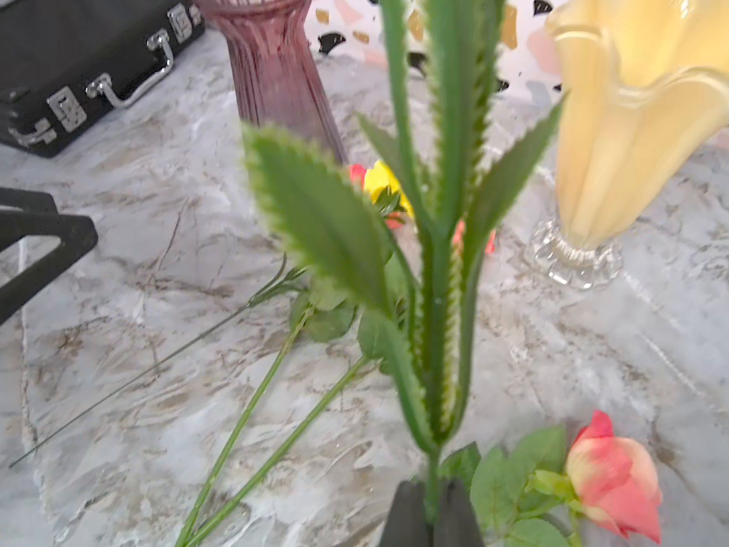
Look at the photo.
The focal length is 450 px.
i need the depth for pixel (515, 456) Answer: 32.0 cm
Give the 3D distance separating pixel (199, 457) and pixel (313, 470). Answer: 8.8 cm
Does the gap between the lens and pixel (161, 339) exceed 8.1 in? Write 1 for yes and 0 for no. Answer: 1
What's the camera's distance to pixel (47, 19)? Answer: 63.9 cm
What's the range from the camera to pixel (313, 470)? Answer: 35.8 cm
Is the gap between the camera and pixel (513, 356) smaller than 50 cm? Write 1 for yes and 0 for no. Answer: 1
